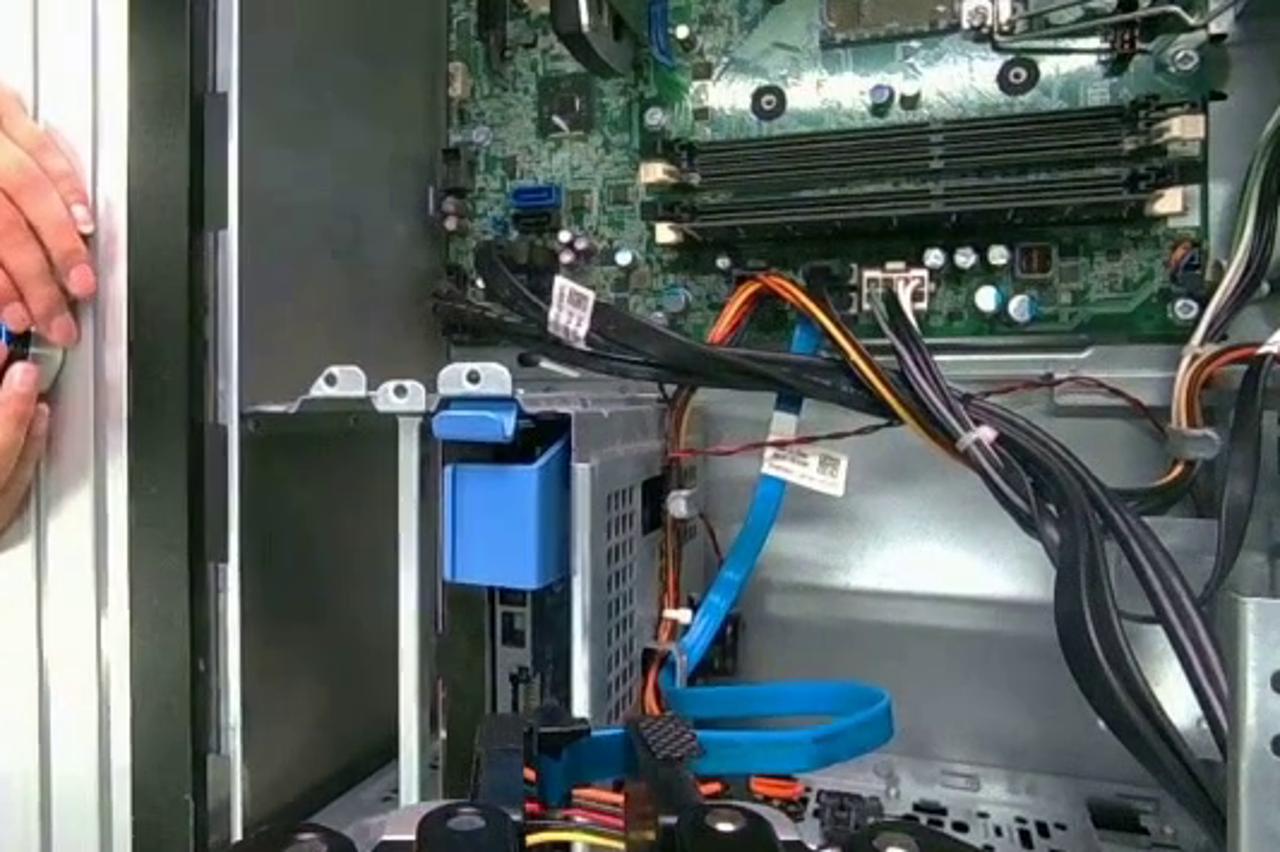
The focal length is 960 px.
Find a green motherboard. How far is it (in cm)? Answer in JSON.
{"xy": [815, 116], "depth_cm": 31.5}
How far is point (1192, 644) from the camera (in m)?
0.199
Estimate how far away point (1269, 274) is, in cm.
27.0
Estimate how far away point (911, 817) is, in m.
0.301
